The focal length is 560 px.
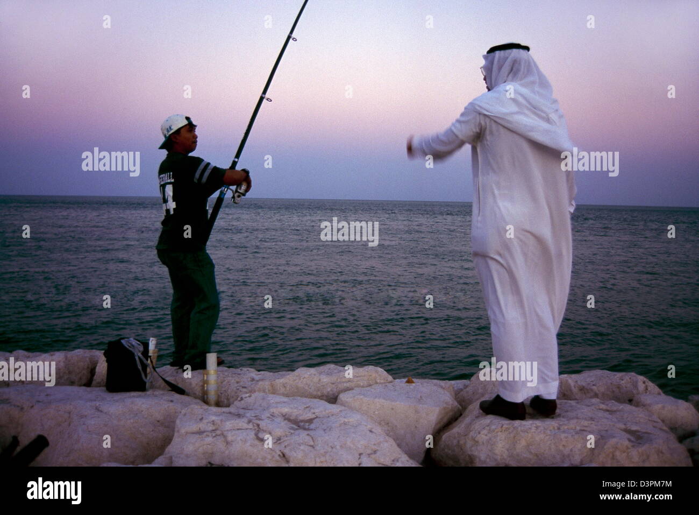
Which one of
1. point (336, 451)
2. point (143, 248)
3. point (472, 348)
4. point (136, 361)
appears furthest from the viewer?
point (143, 248)

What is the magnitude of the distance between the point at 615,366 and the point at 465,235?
30.8m

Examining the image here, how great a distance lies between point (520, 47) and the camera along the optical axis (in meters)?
3.39

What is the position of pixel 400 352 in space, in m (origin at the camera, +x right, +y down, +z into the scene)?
(0.88, 1.63, 9.62)

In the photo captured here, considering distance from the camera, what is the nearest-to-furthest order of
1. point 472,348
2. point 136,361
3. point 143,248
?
point 136,361 → point 472,348 → point 143,248

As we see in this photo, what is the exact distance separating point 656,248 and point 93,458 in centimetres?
3284

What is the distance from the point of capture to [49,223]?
42094 mm

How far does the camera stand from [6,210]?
60.2 meters

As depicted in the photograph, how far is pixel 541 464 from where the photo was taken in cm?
318

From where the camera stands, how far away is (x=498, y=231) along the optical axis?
3281 millimetres

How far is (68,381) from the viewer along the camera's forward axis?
5.09 m

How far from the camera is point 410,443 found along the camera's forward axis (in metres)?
3.83

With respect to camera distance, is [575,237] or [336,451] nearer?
[336,451]

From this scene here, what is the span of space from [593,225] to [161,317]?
48.7 m

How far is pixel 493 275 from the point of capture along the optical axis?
3318 millimetres

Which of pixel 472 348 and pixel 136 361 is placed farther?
pixel 472 348

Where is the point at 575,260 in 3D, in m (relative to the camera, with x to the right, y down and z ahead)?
(9.57, 0.14, 23.67)

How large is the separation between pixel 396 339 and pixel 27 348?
21.2 ft

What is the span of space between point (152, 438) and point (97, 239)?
29001 millimetres

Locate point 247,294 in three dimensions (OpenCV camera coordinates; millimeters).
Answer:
(-2678, 956, 14586)

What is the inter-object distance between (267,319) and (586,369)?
6177 mm

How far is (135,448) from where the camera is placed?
11.6ft

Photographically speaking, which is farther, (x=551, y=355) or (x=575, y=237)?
(x=575, y=237)
